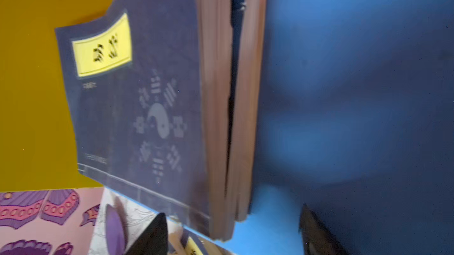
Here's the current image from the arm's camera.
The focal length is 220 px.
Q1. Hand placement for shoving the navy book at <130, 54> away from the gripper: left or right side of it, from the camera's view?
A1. right

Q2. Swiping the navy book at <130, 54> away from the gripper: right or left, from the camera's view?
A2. left

